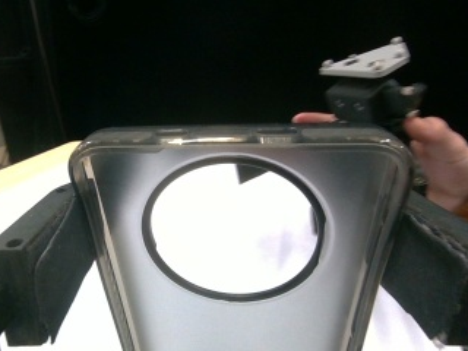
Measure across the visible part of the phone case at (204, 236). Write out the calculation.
True size ≈ 7.6 cm
Opposite edges: (92, 236), (392, 236)
Size in pixels = 392 − 92 = 300 px
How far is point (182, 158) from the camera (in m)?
0.08
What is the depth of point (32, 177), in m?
0.50
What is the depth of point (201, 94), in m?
1.23
